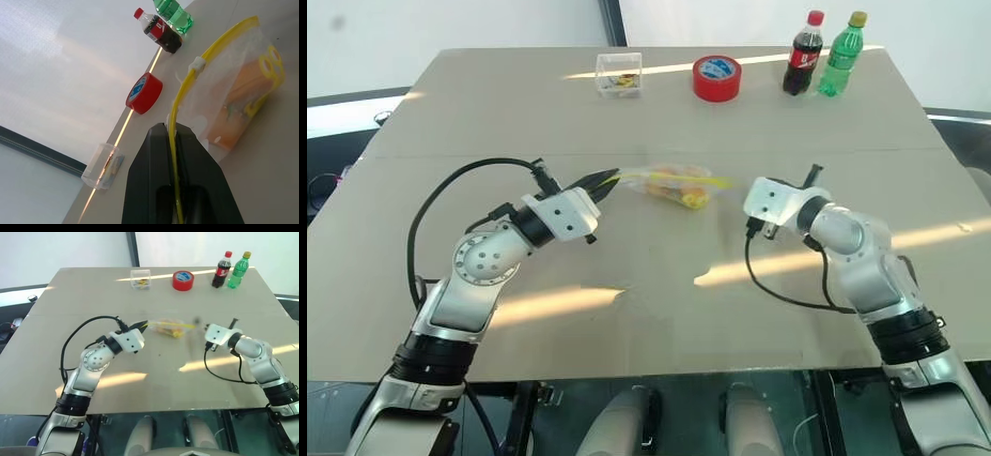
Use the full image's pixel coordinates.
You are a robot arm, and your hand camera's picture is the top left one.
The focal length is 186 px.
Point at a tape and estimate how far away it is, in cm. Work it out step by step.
Location: (144, 93)
Endpoints: (133, 109), (155, 78)
Size in the image = √((155 − 133)² + (109 − 78)²) = 38 px
Actual size ≈ 9.9 cm
Distance = focal length × actual size / size in the image = 186 × 9.9 / 38 = 48.5 cm
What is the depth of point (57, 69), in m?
0.73
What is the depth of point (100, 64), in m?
0.80
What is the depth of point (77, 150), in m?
0.77
